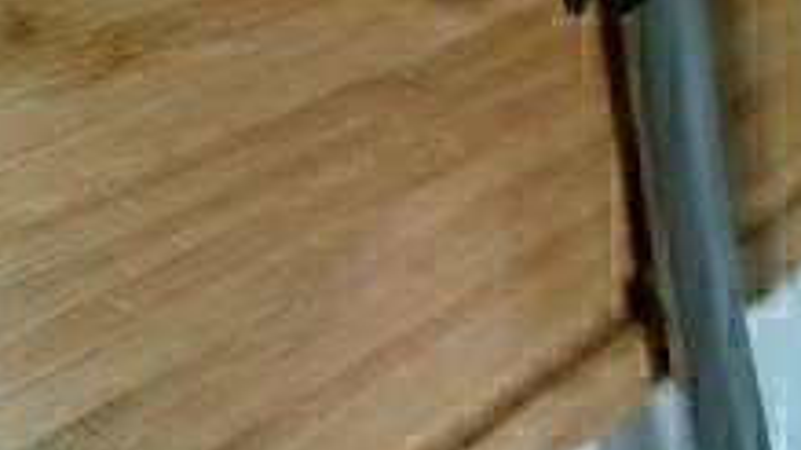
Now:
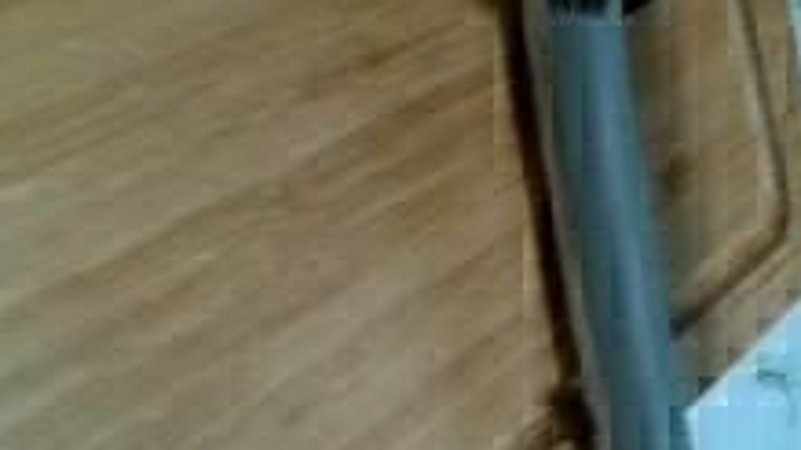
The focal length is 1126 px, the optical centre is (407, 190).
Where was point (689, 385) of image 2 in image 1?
[747, 296]
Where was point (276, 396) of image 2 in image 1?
[409, 246]
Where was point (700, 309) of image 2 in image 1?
[757, 227]
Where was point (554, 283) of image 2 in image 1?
[637, 184]
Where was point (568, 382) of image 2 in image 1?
[641, 275]
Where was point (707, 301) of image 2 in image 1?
[765, 220]
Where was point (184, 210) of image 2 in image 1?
[342, 81]
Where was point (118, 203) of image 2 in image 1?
[292, 68]
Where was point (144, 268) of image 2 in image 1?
[310, 125]
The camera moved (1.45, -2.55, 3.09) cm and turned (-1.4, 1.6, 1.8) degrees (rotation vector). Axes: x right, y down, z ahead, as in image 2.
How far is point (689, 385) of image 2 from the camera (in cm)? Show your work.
In image 1: (747, 296)
Lens distortion: small
Without the rotation = (747, 296) rotated by (1.4, -1.6, -1.8) degrees = (715, 257)
Parallax in y = 257 − 385 = -128 px
Pixels from centre = 257 − 190 = 67 px
Depth = (focal length × move down − pixels from centre × move ahead) / parallax = (1126 × (-2.55) − 67 × 3.09) / (-128) = (-2871.3 − 207.03) / (-128) = -3078.33 / (-128) = 24.0 cm
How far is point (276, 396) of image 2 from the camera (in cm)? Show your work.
In image 1: (409, 246)
Lens distortion: small
Without the rotation = (409, 246) rotated by (1.4, -1.6, -1.8) degrees = (379, 219)
Parallax in y = 219 − 396 = -177 px
Pixels from centre = 219 − 190 = 29 px
Depth = (focal length × move down − pixels from centre × move ahead) / parallax = (1126 × (-2.55) − 29 × 3.09) / (-177) = (-2871.3 − 89.61) / (-177) = -2960.91 / (-177) = 16.7 cm
